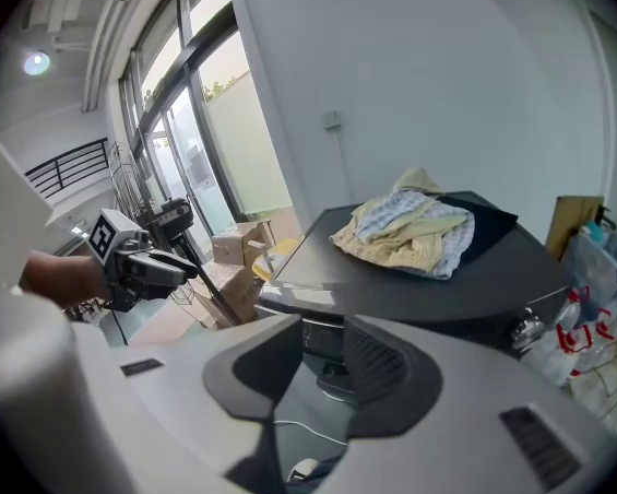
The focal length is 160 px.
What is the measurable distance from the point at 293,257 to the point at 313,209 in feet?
2.115

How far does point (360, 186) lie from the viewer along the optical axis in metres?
0.814

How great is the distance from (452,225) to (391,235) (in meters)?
0.146

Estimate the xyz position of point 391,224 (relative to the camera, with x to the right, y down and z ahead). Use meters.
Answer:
(0.173, -0.045, 0.314)

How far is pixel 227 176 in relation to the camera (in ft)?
5.200

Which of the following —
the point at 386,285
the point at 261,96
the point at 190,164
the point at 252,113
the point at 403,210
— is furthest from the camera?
the point at 190,164

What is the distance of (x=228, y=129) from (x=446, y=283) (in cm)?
184.1

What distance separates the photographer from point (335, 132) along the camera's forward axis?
71.0 centimetres

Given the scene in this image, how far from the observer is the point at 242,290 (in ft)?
4.119

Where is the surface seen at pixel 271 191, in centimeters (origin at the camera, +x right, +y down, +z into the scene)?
(-35.2, -51.0, 146.7)

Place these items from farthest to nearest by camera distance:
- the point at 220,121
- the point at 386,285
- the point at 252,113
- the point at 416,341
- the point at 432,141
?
the point at 220,121 → the point at 252,113 → the point at 432,141 → the point at 386,285 → the point at 416,341

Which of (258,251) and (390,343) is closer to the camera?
(390,343)

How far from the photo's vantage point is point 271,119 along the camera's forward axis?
0.776 metres

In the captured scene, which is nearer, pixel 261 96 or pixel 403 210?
pixel 403 210

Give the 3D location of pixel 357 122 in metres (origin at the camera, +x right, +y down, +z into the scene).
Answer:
(0.228, -0.595, 0.641)

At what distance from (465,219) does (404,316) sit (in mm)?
274

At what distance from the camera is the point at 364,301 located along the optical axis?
0.801ft

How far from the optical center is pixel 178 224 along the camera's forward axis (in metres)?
0.633

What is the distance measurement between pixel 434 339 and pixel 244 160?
1.715m

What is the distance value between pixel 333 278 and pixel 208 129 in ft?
6.333

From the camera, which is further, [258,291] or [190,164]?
[190,164]

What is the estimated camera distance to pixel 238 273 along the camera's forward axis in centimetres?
122.9

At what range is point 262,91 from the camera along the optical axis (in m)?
0.693
